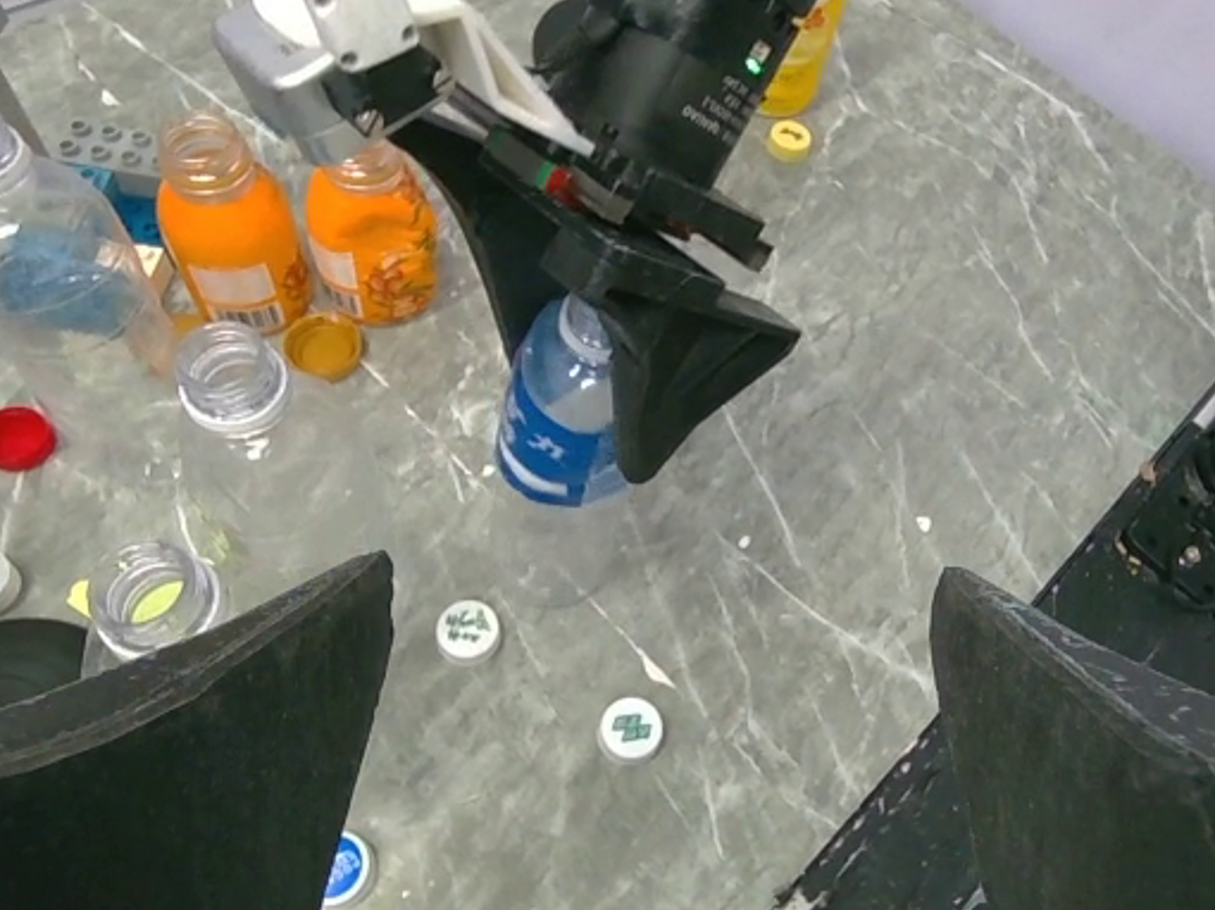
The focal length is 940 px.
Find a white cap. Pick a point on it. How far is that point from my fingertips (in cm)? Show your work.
Where the fingertips would meet: at (662, 579), depth ~ 14.9 cm
White cap: at (632, 730), depth ~ 43.6 cm
Ahead = object depth - fingertip depth = 43.6 - 14.9 = 28.7 cm
Right of the fingertips ~ -2.6 cm
Down from the fingertips ~ 10.5 cm
Distance = sqrt(ahead**2 + right**2 + down**2) = sqrt(28.7**2 + (-2.6)**2 + 10.5**2) = 30.7 cm
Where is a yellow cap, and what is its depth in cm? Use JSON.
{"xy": [325, 344], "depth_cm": 51.7}
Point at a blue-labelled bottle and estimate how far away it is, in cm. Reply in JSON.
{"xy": [556, 439], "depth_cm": 33.7}
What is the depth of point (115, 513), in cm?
45.6
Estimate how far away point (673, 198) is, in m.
0.259
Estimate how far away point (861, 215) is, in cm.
64.4
